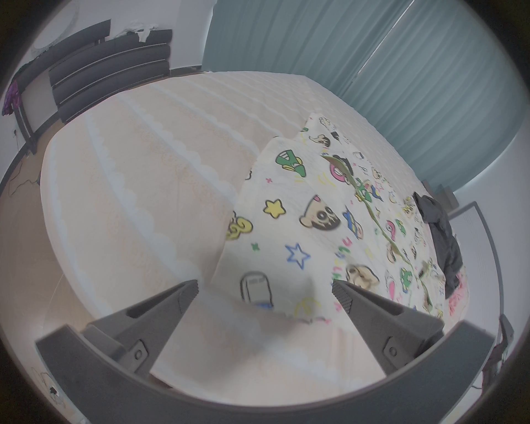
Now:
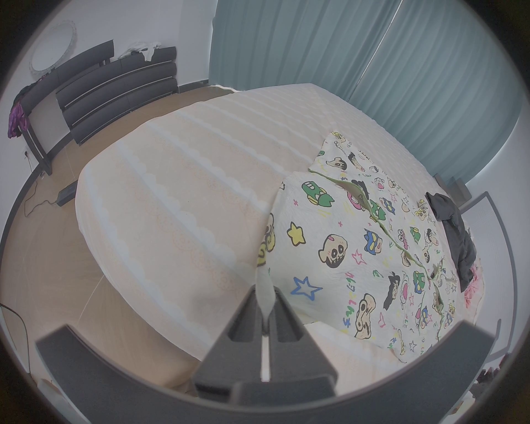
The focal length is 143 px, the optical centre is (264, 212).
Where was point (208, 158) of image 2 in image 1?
[161, 122]
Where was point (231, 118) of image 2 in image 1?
[202, 90]
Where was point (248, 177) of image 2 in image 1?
[198, 141]
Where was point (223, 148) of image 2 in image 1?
[181, 114]
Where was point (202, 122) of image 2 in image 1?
[170, 92]
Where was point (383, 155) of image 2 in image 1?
[370, 148]
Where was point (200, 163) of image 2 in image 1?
[150, 127]
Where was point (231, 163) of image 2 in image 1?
[183, 128]
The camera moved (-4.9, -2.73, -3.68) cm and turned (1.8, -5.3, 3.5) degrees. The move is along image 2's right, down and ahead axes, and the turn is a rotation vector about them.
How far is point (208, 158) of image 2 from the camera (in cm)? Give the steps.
Match in image 1: (161, 122)
Lens distortion: too large to triangulate
Depth by eye ≈ 20.7 cm
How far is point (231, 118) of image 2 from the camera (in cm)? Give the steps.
Match in image 1: (202, 90)
Lens distortion: too large to triangulate
Depth by eye ≈ 28.9 cm
